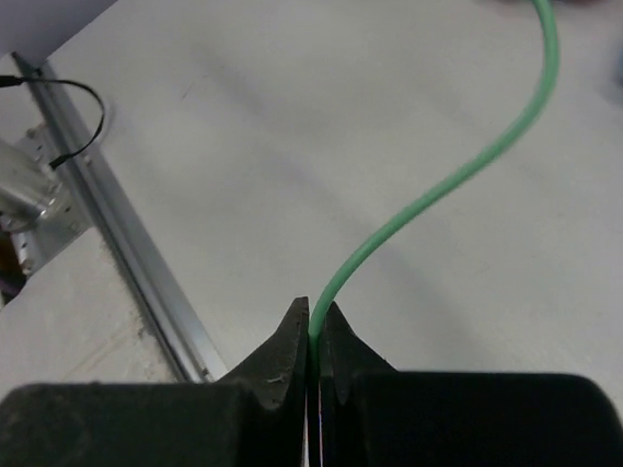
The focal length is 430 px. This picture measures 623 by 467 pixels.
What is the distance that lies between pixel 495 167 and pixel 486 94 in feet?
0.245

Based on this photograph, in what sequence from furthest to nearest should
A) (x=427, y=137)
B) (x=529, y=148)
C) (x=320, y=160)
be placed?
(x=320, y=160), (x=427, y=137), (x=529, y=148)

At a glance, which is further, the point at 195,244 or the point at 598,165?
the point at 195,244

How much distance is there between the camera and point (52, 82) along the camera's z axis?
0.588 meters

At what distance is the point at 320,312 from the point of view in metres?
0.127

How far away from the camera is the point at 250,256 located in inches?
14.88

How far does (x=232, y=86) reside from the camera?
473mm

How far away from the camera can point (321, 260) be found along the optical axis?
354 millimetres

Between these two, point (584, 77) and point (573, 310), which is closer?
point (573, 310)

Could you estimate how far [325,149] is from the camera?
399 mm

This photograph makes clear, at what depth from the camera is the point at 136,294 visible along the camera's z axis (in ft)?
1.302

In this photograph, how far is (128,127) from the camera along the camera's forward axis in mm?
501

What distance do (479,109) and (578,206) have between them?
0.115 m

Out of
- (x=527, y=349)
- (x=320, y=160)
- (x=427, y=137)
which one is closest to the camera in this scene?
(x=527, y=349)

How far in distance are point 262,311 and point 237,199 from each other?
114 mm

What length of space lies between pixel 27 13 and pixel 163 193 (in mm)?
411

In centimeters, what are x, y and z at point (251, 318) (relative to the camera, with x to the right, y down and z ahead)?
(-4.9, 7.0, 35.3)

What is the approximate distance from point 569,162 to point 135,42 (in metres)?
0.531

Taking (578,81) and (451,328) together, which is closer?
(451,328)

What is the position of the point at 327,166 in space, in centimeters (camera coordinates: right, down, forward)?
(1.5, -6.0, 39.0)

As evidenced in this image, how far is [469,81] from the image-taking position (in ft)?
1.249

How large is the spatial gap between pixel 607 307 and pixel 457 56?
0.252 meters

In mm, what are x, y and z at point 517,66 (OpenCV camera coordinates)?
(180, -146, 371)
